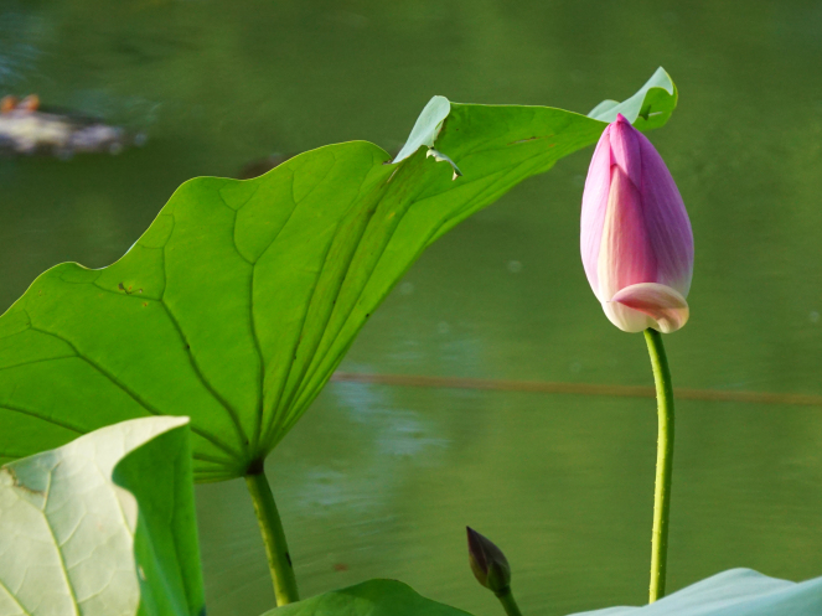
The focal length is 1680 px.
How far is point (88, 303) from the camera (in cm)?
74.5
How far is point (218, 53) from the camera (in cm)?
174.0
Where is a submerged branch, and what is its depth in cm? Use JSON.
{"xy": [763, 398], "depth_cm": 117.9}
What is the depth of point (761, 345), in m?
1.232
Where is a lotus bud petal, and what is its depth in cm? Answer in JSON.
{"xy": [635, 233], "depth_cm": 73.1}
